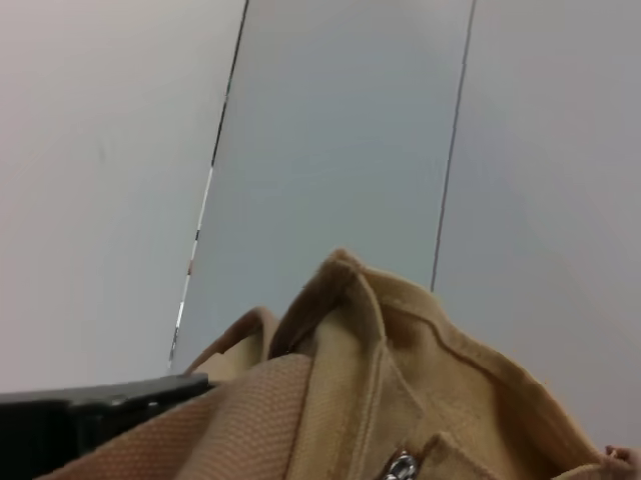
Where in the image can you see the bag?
(400, 350)

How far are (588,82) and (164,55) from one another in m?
0.552

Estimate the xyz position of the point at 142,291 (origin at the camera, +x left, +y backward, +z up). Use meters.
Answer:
(0.249, -0.821, -0.068)

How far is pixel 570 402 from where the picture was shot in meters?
0.483

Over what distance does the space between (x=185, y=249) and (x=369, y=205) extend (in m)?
0.321

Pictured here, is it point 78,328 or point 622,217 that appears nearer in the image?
point 622,217

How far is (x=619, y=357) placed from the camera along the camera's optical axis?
470 millimetres

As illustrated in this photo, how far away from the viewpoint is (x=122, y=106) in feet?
2.596

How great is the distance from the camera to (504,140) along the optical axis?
59.2 cm

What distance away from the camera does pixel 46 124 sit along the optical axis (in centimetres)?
71.7

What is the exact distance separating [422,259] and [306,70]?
1.158 feet

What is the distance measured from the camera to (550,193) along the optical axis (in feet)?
1.790

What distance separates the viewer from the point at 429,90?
675mm

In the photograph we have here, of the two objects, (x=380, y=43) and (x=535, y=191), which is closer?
(x=535, y=191)

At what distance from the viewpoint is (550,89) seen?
576 millimetres

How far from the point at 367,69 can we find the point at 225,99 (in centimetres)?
27.5

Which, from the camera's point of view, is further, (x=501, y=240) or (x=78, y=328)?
(x=78, y=328)

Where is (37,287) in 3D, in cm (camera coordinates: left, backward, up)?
(33.8, -71.4, -5.4)
